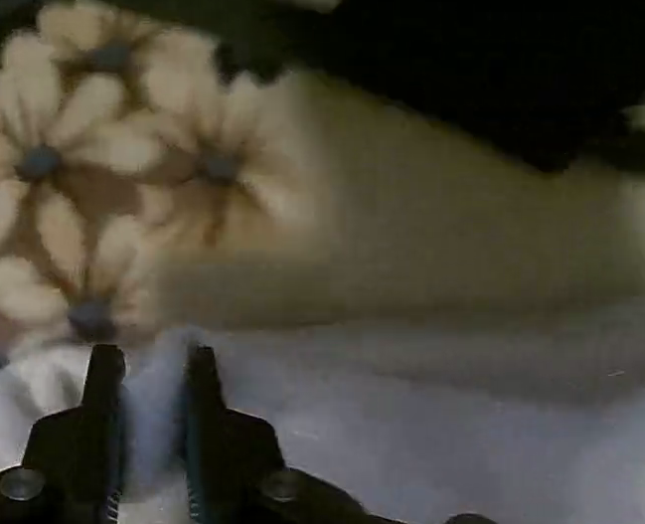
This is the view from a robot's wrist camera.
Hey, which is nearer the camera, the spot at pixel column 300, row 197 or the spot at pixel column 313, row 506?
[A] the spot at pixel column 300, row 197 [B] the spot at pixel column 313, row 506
B
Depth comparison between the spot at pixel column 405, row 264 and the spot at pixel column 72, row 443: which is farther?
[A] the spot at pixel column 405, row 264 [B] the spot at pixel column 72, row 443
A
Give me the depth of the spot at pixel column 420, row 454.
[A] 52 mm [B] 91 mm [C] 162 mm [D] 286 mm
C
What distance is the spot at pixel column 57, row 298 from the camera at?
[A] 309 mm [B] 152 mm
B
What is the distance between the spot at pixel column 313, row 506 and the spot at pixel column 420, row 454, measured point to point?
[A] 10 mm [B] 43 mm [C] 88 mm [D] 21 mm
C
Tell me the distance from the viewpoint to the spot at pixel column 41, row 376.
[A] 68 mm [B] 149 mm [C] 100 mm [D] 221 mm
B
